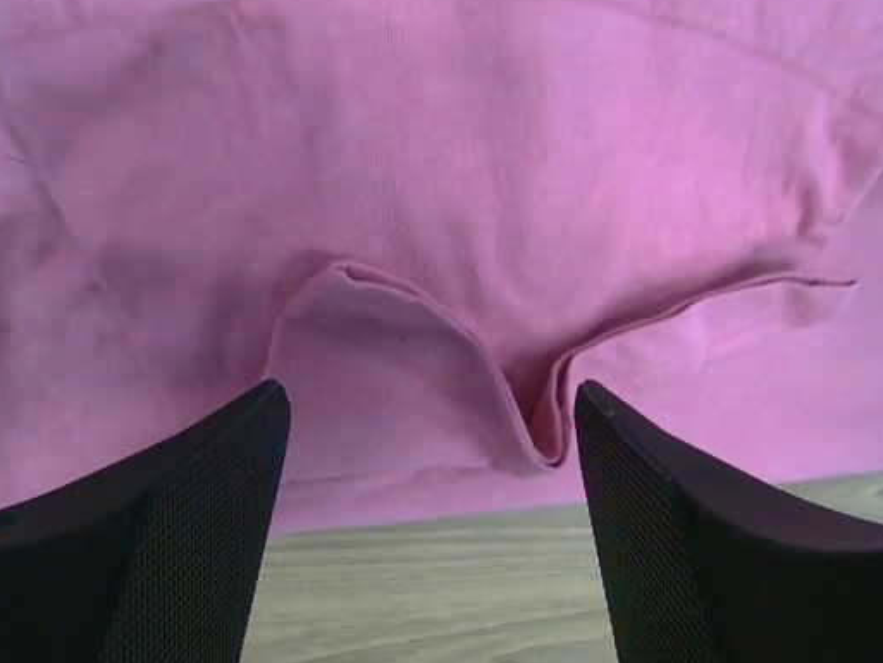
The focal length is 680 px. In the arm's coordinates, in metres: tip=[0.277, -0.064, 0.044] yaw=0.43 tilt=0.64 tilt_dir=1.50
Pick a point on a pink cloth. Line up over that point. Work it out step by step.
Pink cloth: pixel (429, 159)
Going straight down, the gripper lands at: (403, 352)
Offset right in the picture ≈ 0.008 m
Offset up in the picture ≈ 0.047 m
Picture right, in the arm's axes = (cos(yaw), sin(yaw)) = (cos(0.43), sin(0.43)) = (0.909, 0.417)
Picture up, in the arm's axes = (-sin(yaw), cos(yaw)) = (-0.417, 0.909)
Move = offset right · picture right + offset up · picture up = 0.008 · (0.909, 0.417) + 0.047 · (-0.417, 0.909) = (-0.012, 0.046) m
New position = tip + move = (0.277, -0.064) + (-0.012, 0.046) = (0.265, -0.018) m
Length of the move = √((-0.012)² + 0.046²) = 0.048 m
Lined up to begin with (within 0.02 m)? 0.048 ≥ 0.02, so no
